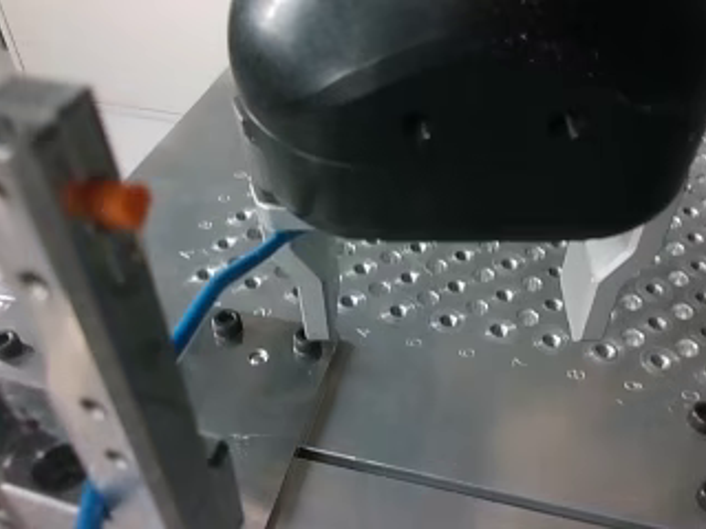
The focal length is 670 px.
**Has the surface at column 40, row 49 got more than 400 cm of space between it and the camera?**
no

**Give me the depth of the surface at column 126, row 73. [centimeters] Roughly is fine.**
163 cm

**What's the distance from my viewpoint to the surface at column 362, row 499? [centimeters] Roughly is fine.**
20 cm

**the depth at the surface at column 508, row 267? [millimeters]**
281 mm

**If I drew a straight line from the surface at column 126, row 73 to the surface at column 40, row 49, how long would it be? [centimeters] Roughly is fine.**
21 cm

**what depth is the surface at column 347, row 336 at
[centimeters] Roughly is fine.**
25 cm

